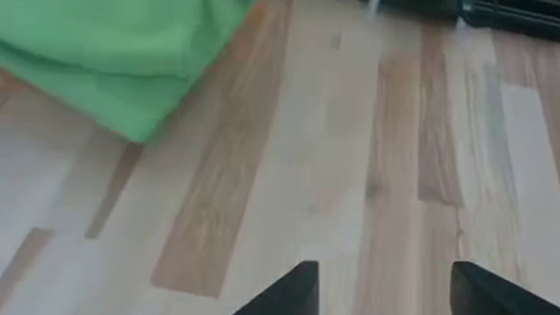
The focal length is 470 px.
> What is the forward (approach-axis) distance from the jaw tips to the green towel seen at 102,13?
About 267 mm along the axis.
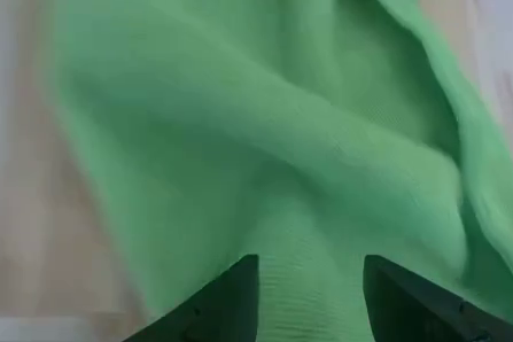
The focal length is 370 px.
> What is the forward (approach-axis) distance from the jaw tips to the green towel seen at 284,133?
About 38 mm along the axis.
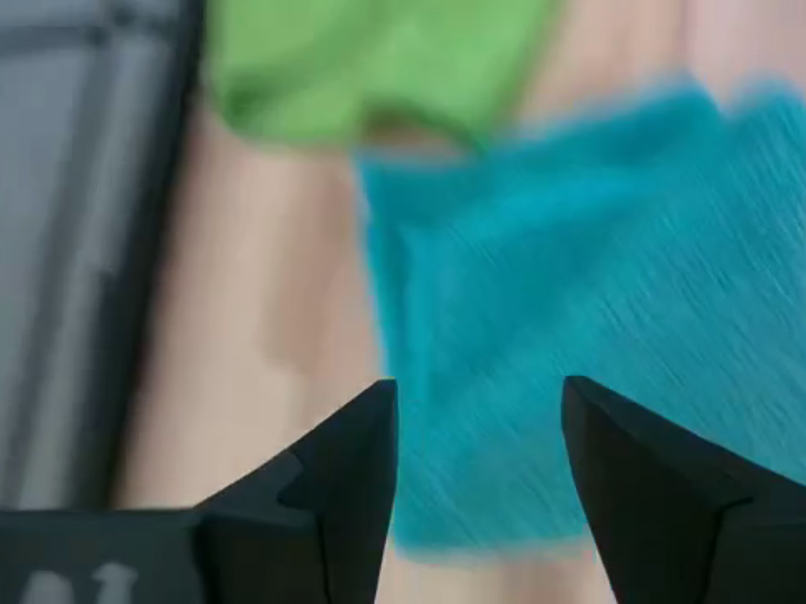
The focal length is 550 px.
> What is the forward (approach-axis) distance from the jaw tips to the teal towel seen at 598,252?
About 102 mm along the axis.
